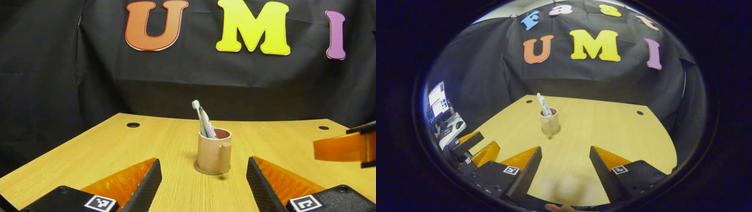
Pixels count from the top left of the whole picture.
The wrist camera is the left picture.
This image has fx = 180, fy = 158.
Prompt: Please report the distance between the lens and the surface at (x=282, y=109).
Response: 0.72 m

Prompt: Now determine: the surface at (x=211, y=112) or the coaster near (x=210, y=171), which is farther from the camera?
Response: the surface at (x=211, y=112)

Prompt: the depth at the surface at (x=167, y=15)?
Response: 0.67 m

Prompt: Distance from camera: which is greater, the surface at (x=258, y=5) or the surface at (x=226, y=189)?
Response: the surface at (x=258, y=5)

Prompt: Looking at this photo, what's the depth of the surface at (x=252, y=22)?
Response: 0.65 m

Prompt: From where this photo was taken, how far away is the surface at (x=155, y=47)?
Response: 0.69 m

